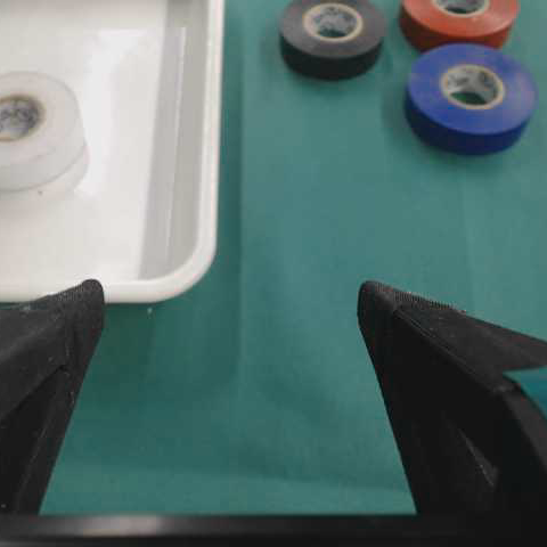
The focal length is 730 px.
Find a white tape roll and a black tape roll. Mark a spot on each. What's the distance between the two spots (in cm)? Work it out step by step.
White tape roll: pixel (15, 133), depth ≈ 41.6 cm
Black tape roll: pixel (332, 40), depth ≈ 45.1 cm
Gap in the image plane ≈ 19.8 cm
Depth gap = 45.1 − 41.6 = 3.5 cm
Straight-line distance = √(gap in the image plane² + depth gap²) = √(19.8² + 3.5²) = 20.1 cm
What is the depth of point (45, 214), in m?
0.403
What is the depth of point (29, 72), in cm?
43.4
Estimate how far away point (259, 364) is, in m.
0.350
